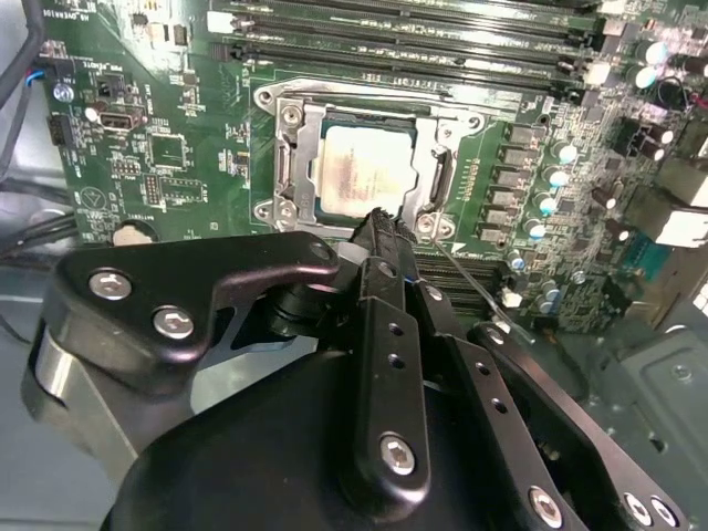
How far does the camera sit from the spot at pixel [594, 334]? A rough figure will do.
27 cm.

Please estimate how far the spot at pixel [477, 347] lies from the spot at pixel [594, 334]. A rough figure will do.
21 cm.

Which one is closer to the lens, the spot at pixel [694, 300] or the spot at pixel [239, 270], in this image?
The spot at pixel [239, 270].

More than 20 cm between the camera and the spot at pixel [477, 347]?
No.

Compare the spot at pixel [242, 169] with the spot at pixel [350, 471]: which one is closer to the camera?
The spot at pixel [350, 471].

